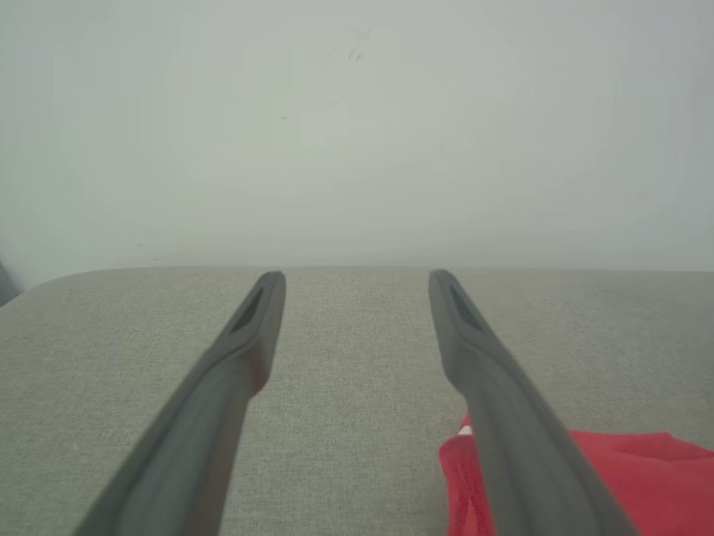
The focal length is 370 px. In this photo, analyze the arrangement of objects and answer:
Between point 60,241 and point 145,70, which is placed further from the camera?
point 60,241

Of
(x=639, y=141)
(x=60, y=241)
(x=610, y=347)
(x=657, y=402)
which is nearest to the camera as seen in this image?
(x=657, y=402)

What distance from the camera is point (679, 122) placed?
571mm

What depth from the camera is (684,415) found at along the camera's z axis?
0.908ft

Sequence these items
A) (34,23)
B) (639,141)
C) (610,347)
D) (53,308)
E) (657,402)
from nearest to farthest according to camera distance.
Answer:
(657,402)
(610,347)
(53,308)
(34,23)
(639,141)

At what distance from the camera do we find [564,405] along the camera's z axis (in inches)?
11.23

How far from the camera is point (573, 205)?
645 mm

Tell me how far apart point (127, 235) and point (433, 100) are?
582 millimetres

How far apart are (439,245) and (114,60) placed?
1.938 ft

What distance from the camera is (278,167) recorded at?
60.5 cm

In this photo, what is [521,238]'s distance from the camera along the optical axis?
0.677 meters

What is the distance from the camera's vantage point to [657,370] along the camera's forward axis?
1.053 ft

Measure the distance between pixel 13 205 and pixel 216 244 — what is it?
1.165 ft

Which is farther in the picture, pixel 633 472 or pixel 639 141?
pixel 639 141

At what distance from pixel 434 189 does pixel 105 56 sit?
0.537m

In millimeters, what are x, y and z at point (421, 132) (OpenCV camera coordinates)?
(103, -218, 578)

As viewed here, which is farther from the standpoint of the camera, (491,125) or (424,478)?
(491,125)

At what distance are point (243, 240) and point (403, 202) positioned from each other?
0.973 ft

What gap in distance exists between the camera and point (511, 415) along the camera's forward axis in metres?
0.064

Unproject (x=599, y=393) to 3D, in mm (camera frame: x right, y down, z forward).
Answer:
(201, 104, 295)

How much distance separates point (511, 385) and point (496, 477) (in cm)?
1.6

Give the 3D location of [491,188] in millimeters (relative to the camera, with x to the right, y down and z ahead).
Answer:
(234, -139, 626)

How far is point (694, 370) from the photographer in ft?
1.054
